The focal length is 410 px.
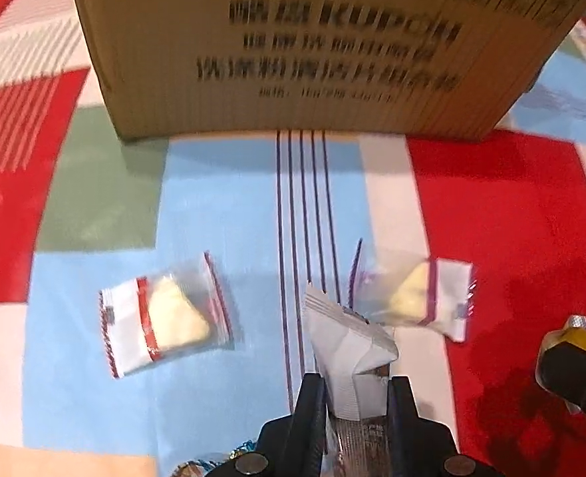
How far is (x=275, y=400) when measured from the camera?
6.74 inches

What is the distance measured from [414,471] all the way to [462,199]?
0.19m

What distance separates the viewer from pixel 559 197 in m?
0.24

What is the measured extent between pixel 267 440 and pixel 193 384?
3.74 inches

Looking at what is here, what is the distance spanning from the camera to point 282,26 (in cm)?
16.1

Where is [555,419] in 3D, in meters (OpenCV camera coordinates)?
(0.142, 0.097, 0.173)

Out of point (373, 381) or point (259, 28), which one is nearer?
point (373, 381)

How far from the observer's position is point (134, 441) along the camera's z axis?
0.16m

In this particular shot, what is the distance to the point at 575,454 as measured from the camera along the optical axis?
0.539ft

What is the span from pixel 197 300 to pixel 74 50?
9.12 inches

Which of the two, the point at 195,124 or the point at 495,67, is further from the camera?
the point at 195,124

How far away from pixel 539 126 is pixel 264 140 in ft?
0.69

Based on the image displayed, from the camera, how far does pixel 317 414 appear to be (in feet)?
0.31

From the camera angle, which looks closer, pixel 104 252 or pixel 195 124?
pixel 104 252

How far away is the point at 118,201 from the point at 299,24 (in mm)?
127

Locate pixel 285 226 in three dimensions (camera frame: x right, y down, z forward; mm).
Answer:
(-4, -6, 209)

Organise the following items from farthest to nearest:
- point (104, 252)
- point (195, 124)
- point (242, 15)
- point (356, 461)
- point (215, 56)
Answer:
point (195, 124) > point (104, 252) > point (215, 56) > point (242, 15) > point (356, 461)

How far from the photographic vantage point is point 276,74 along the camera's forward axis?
18.9cm

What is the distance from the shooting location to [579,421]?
0.17 meters

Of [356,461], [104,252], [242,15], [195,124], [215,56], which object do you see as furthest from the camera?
[195,124]

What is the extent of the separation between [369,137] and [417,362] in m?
0.13

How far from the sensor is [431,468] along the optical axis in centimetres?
7.1

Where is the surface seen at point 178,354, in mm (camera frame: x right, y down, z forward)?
(-53, 51, 176)
